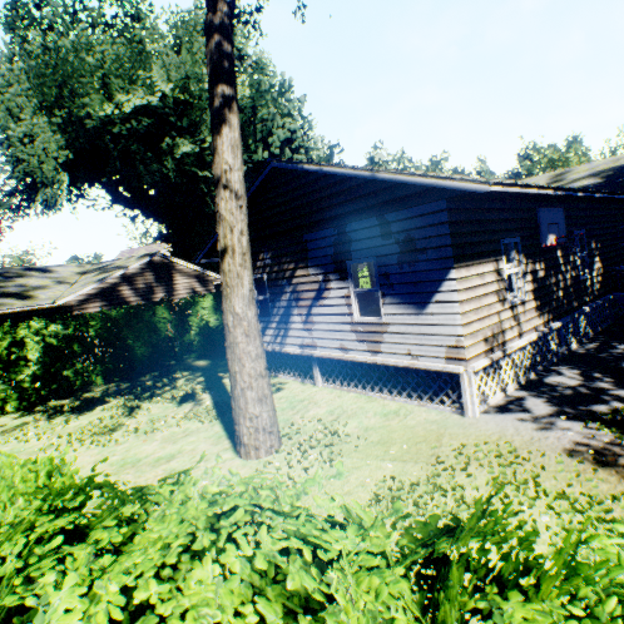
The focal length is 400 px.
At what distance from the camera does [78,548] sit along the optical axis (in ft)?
7.97

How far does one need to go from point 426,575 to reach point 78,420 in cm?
1312

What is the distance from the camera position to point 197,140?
86.3 feet

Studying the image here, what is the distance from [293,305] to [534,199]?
7.41 meters

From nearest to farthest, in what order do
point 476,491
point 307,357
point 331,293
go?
point 476,491
point 331,293
point 307,357

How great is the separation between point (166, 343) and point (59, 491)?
16.1 meters

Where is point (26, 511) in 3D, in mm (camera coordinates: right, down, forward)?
(-1784, 1243, 2806)

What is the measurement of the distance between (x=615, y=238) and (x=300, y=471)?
1548cm

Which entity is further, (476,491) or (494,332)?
(494,332)

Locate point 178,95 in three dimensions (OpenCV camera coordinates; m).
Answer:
(-7.60, -12.46, 22.63)

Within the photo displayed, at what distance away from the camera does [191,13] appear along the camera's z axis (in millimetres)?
30927

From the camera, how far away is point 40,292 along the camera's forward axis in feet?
66.5

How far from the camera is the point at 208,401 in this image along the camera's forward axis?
1228cm

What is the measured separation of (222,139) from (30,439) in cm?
964

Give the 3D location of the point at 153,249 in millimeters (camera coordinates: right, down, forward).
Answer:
(-25237, -10255, 66009)

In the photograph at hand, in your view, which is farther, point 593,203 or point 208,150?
point 208,150

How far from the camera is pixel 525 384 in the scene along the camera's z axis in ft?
31.4

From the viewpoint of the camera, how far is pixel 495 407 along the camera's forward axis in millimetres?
8499

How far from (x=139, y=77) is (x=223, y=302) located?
21.5 metres

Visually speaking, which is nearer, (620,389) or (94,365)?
(620,389)

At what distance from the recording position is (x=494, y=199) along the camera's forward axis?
8875 millimetres

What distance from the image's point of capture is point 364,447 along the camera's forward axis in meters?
7.74

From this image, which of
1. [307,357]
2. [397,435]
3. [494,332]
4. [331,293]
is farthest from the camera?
[307,357]
